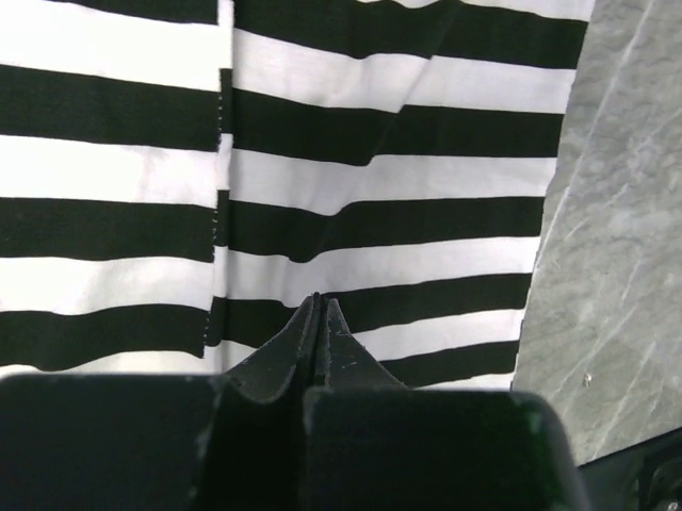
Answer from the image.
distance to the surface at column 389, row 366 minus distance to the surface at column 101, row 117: 0.068 meters
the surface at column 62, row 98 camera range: 0.128 meters
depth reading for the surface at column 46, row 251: 0.139 meters
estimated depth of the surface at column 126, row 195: 0.142 meters
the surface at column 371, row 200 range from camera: 0.173 meters
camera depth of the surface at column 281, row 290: 0.172 meters
